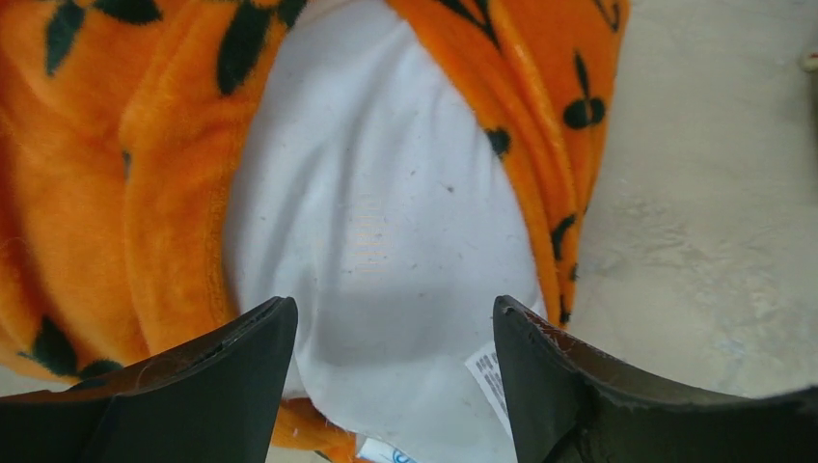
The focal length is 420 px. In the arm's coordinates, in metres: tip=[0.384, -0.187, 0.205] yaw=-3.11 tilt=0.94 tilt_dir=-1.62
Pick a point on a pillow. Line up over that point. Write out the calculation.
Pillow: at (385, 192)
Going straight down, the gripper lands at: (389, 302)
Offset right in the picture: about -0.003 m
Offset up in the picture: about 0.043 m
Picture right, in the arm's axes = (cos(yaw), sin(yaw)) = (cos(-3.11), sin(-3.11)) = (-1.000, -0.032)
Picture up, in the arm's axes = (-sin(yaw), cos(yaw)) = (0.032, -1.000)
Move = offset right * picture right + offset up * picture up = -0.003 * (-1.000, -0.032) + 0.043 * (0.032, -1.000) = (0.004, -0.043) m
Target = tip + move = (0.384, -0.187) + (0.004, -0.043) = (0.388, -0.230) m
Distance to move = sqrt(0.004^2 + (-0.043)^2) = 0.043 m
Lined up before the move (within 0.02 m)? 0.043 >= 0.02, so no
